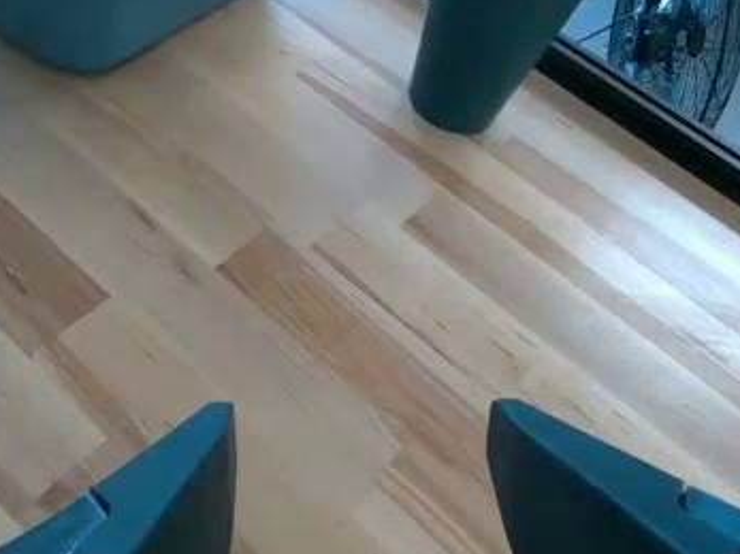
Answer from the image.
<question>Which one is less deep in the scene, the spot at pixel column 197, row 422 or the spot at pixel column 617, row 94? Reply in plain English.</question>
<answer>Looking at the spot at pixel column 197, row 422 and the spot at pixel column 617, row 94, what sits nearer the lens is the spot at pixel column 197, row 422.</answer>
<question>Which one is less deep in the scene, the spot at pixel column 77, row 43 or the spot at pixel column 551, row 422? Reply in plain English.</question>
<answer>Looking at the spot at pixel column 77, row 43 and the spot at pixel column 551, row 422, what sits nearer the lens is the spot at pixel column 551, row 422.</answer>
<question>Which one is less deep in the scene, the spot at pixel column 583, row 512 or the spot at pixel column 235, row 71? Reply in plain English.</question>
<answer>Looking at the spot at pixel column 583, row 512 and the spot at pixel column 235, row 71, what sits nearer the lens is the spot at pixel column 583, row 512.</answer>
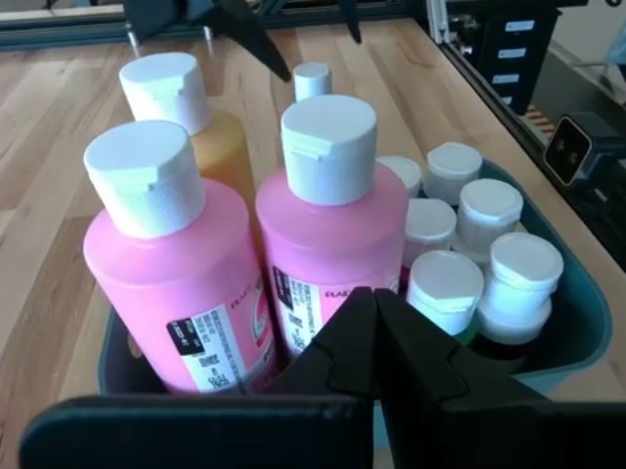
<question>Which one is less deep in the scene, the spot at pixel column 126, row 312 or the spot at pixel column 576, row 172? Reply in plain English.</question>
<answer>Looking at the spot at pixel column 126, row 312 and the spot at pixel column 576, row 172, what sits nearer the lens is the spot at pixel column 126, row 312.</answer>
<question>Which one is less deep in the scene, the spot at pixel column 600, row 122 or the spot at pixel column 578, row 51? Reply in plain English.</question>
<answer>Looking at the spot at pixel column 600, row 122 and the spot at pixel column 578, row 51, what sits nearer the lens is the spot at pixel column 600, row 122.</answer>
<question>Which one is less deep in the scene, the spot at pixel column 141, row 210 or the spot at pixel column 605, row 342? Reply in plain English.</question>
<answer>Looking at the spot at pixel column 141, row 210 and the spot at pixel column 605, row 342, what sits nearer the lens is the spot at pixel column 141, row 210.</answer>
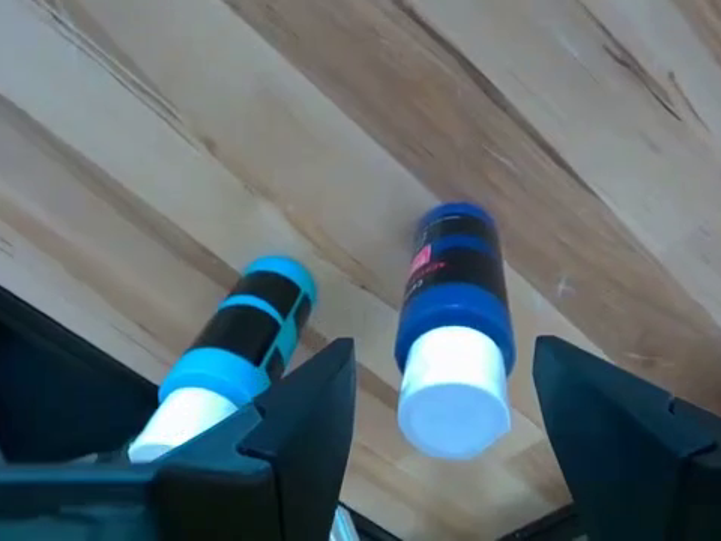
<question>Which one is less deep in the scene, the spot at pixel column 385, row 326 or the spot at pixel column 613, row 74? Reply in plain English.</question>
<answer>Looking at the spot at pixel column 385, row 326 and the spot at pixel column 613, row 74, what sits nearer the lens is the spot at pixel column 613, row 74.</answer>
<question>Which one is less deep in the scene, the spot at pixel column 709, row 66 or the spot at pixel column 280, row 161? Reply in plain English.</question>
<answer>Looking at the spot at pixel column 709, row 66 and the spot at pixel column 280, row 161, what sits nearer the lens is the spot at pixel column 709, row 66.</answer>
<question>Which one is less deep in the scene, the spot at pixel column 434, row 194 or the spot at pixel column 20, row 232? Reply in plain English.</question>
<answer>Looking at the spot at pixel column 434, row 194 and the spot at pixel column 20, row 232, what sits nearer the lens is the spot at pixel column 434, row 194.</answer>
